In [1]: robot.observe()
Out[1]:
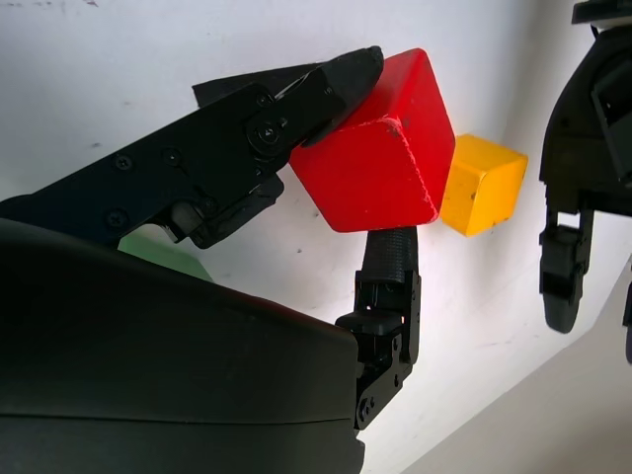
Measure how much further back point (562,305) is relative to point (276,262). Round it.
Around 5 centimetres deeper.
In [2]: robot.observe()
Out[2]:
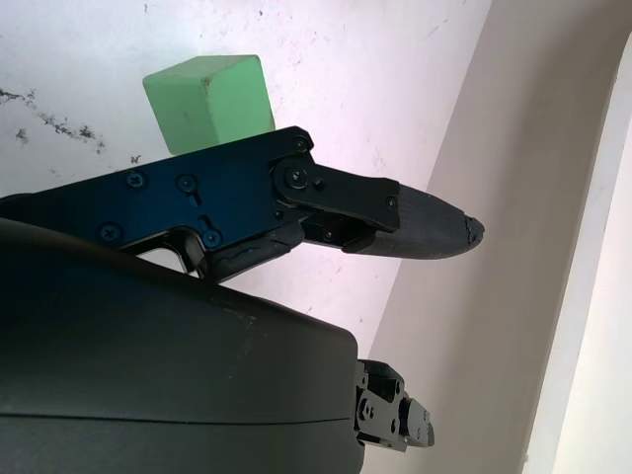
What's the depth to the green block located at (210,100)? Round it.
Approximately 20 centimetres.
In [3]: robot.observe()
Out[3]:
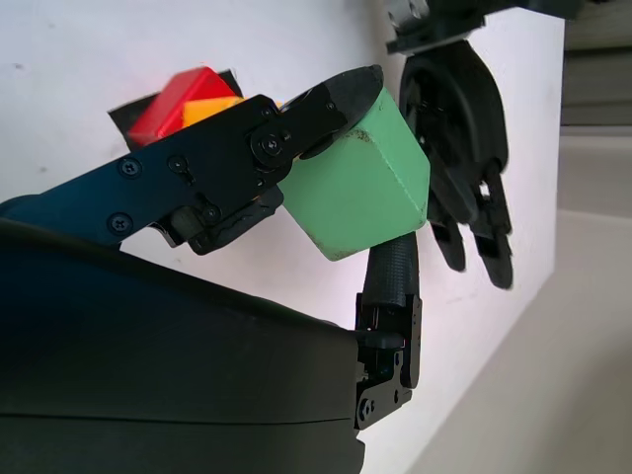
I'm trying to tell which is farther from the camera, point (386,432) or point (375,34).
Probably point (386,432).
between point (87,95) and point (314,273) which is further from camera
Point (314,273), I'd say.
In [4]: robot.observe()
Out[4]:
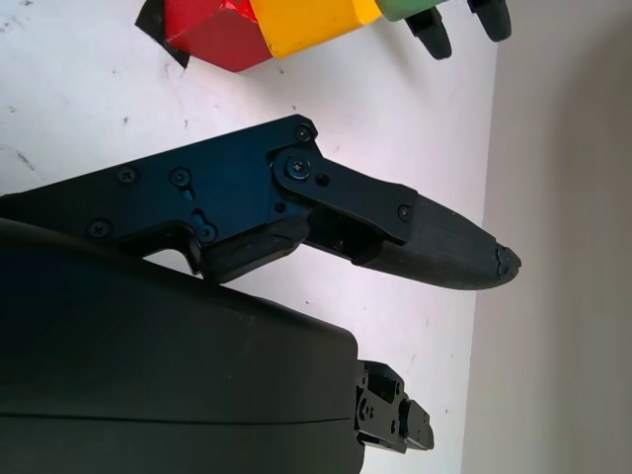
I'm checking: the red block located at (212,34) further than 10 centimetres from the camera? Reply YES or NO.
YES
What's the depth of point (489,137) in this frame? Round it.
80 centimetres or so.
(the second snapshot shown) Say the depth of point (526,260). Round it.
It's roughly 79 centimetres from the lens.
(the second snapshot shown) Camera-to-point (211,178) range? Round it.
Estimated at 8 centimetres.
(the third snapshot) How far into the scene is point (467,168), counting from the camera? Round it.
It's about 32 centimetres away.
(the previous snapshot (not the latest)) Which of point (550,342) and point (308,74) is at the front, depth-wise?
point (308,74)
